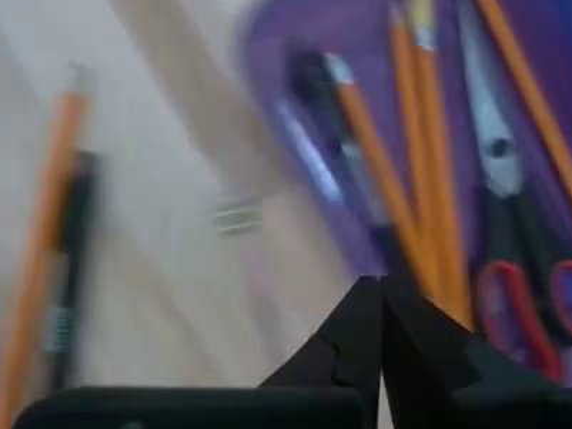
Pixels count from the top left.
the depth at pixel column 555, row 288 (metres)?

0.209

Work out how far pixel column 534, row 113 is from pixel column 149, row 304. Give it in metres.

0.199

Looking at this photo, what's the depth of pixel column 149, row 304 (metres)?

0.206

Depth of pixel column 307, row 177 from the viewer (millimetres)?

211

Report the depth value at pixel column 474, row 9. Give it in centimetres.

21.5

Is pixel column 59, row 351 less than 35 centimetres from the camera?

Yes

